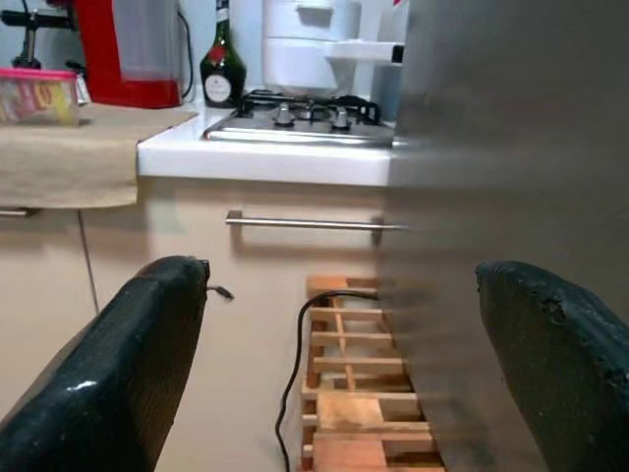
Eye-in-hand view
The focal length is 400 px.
<question>Give a pixel on a bottle, and its distance along the optical axis in cm.</question>
<answer>(x=223, y=69), 81 centimetres</answer>
